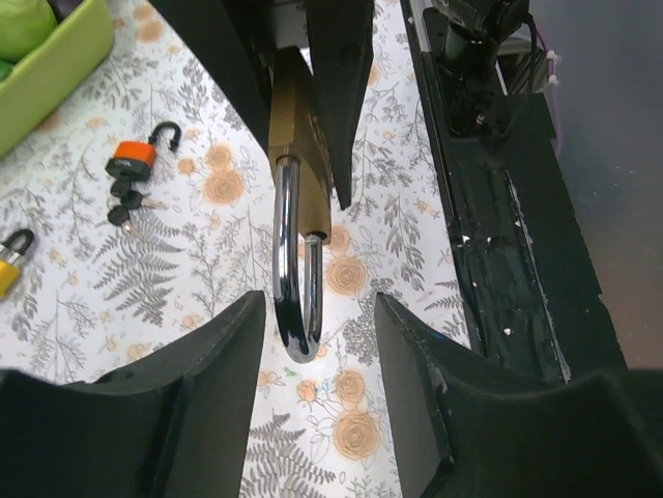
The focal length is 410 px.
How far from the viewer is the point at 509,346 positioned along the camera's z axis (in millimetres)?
374

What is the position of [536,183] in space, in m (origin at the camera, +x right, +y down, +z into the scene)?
(0.226, -0.074, 0.429)

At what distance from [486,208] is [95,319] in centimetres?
41.9

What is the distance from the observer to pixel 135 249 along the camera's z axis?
1.427 ft

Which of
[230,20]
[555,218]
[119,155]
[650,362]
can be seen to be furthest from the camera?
[119,155]

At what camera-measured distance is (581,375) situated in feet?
1.175

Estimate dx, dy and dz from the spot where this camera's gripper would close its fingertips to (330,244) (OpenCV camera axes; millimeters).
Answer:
(9, -27, 271)

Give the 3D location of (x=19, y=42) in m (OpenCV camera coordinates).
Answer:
(-0.327, -0.226, 0.432)

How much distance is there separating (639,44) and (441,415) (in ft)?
2.031

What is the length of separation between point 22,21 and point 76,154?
0.140 meters

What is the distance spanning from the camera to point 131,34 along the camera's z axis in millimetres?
553

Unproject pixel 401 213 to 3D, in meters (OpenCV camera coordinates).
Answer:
(0.082, -0.042, 0.428)

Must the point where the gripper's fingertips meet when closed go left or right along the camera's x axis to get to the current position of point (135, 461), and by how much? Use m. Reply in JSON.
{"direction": "left", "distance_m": 0.025}

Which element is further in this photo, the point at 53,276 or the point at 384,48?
the point at 384,48

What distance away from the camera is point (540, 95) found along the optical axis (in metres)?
0.467

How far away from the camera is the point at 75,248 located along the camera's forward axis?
44.1cm

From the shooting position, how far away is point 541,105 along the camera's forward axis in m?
0.463

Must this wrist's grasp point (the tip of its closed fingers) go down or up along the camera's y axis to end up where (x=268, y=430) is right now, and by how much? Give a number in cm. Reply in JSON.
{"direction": "down", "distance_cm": 14.0}

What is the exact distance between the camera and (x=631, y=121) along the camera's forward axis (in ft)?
1.471

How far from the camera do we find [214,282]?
16.33 inches

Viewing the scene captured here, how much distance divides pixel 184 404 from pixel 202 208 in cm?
40.3

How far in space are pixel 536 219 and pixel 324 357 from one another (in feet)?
0.840

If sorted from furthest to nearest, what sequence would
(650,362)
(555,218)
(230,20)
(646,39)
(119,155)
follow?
(646,39) > (119,155) > (555,218) > (650,362) > (230,20)

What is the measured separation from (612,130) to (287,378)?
44.1 centimetres

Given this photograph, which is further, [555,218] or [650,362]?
[555,218]

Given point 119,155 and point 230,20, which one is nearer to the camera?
point 230,20

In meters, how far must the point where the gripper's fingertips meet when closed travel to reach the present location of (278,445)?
0.259
